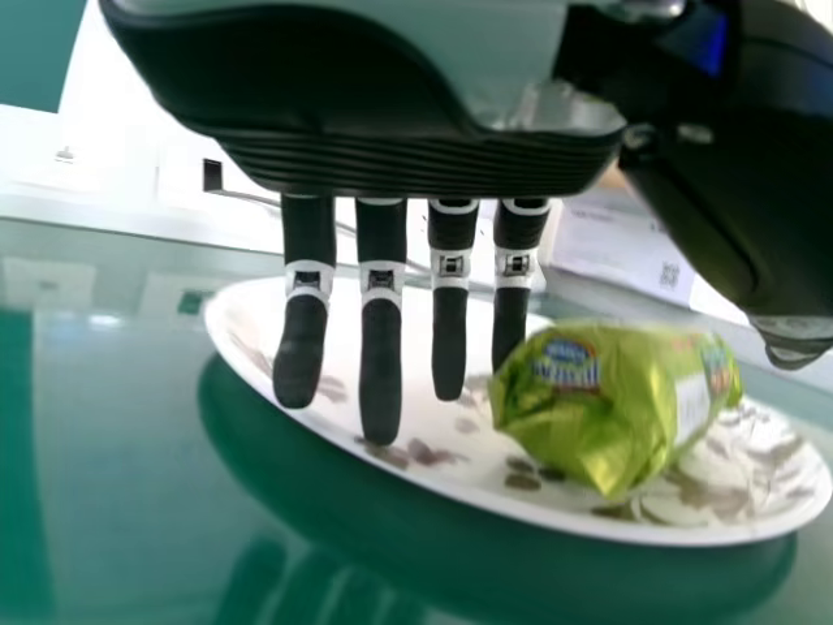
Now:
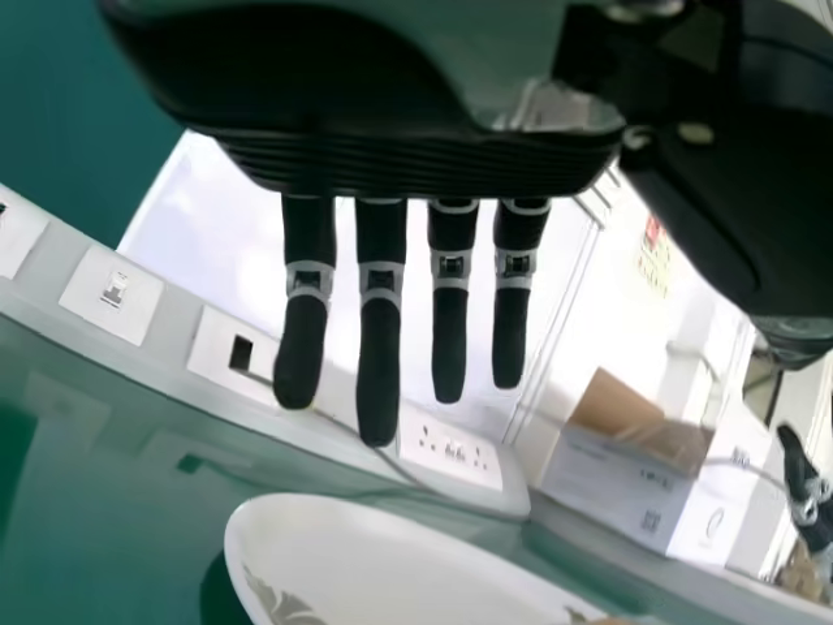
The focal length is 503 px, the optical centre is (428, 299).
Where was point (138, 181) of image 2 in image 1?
[63, 37]
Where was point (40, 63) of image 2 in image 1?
out of view
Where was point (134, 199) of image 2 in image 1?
[64, 56]
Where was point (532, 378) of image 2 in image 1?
hidden
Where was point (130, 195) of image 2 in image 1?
[58, 54]
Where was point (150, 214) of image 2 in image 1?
[84, 65]
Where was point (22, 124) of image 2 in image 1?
out of view
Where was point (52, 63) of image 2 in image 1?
out of view
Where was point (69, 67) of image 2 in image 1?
out of view
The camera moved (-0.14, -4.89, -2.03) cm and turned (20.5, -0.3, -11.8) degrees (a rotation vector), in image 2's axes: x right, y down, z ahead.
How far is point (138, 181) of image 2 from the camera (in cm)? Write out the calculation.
In image 1: (63, 37)
Lens distortion: too large to triangulate
Depth ≈ 44.1 cm
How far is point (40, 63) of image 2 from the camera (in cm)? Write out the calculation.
In image 1: out of view, so can't triangulate
Depth ≈ 35.5 cm
